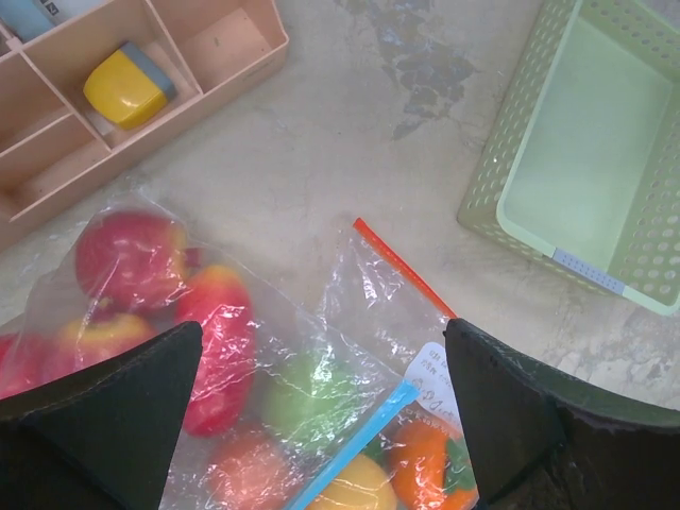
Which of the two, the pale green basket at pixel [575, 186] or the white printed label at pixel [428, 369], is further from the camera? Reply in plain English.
When the pale green basket at pixel [575, 186] and the white printed label at pixel [428, 369] are compared by camera distance, the farther is the pale green basket.
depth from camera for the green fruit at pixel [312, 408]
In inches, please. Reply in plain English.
The depth of the green fruit at pixel [312, 408] is 11.4 inches.
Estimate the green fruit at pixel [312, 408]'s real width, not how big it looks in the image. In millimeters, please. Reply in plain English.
From the image, the width of the green fruit at pixel [312, 408] is estimated at 66 millimeters.
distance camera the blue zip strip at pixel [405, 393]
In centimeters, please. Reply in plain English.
Relative to the camera, the blue zip strip at pixel [405, 393] sits at a depth of 29.8 centimeters.
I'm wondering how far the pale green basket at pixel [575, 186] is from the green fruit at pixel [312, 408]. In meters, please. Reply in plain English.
The straight-line distance between the green fruit at pixel [312, 408] and the pale green basket at pixel [575, 186] is 0.363 meters.
